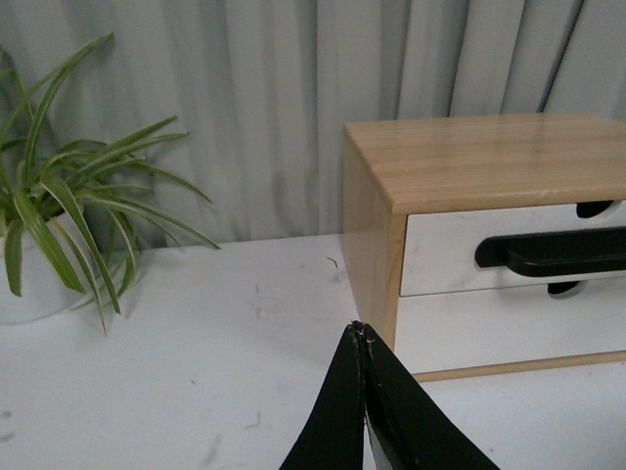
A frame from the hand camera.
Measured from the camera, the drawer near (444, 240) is 318 mm away.
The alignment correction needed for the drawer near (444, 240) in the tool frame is 99 mm right and 90 mm down.
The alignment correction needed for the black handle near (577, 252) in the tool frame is 203 mm right and 93 mm down.
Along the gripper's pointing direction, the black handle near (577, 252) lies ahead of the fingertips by 185 mm.
